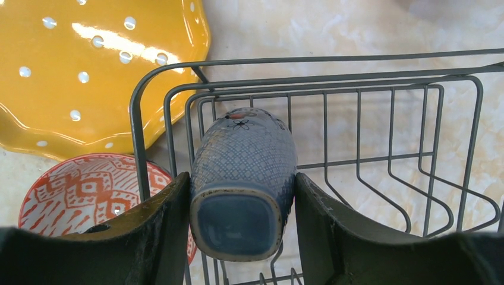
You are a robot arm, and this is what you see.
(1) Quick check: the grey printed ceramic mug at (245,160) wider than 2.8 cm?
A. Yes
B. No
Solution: A
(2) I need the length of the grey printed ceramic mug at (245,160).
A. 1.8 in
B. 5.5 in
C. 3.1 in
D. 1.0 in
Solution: C
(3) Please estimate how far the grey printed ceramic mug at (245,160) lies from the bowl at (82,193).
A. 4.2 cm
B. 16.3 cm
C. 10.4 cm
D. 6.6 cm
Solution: B
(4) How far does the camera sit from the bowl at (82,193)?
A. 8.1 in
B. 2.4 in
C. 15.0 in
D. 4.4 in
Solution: A
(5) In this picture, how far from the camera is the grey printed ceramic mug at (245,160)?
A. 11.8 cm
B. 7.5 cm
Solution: A
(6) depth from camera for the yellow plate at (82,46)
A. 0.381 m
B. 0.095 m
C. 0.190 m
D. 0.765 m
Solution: C
